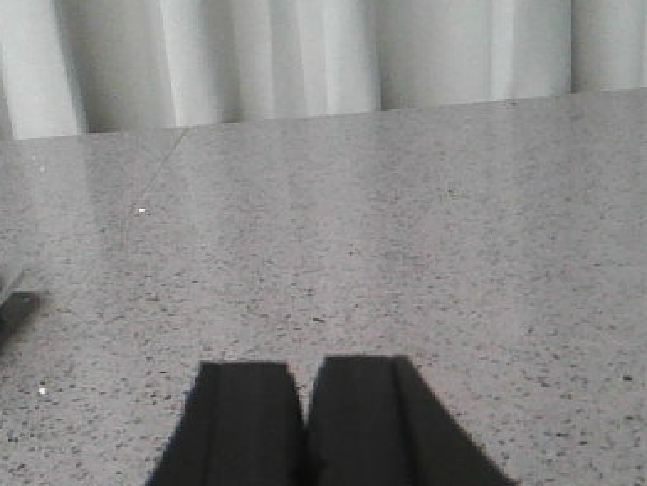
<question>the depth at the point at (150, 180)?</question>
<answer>57.1 centimetres</answer>
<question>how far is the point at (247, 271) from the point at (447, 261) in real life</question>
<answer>10.0 centimetres</answer>
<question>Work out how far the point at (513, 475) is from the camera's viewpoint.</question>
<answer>26.7 centimetres</answer>
